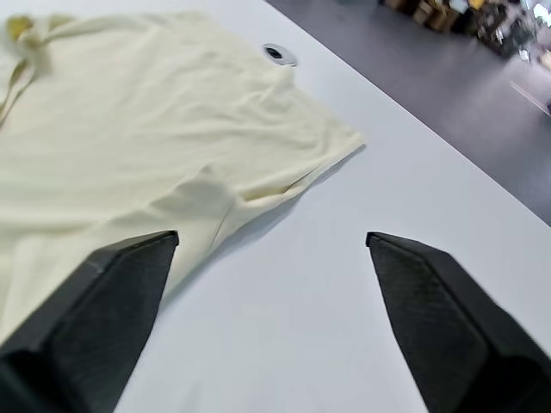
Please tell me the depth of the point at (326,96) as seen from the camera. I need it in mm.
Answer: Roughly 371 millimeters.
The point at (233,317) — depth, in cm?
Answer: Roughly 17.0 centimeters.
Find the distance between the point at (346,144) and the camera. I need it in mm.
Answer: Roughly 325 millimeters.
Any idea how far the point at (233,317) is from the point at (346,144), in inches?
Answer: Roughly 9.8 inches.
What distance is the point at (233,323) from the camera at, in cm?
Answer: Roughly 16.8 centimeters.
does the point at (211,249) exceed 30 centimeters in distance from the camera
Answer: No.
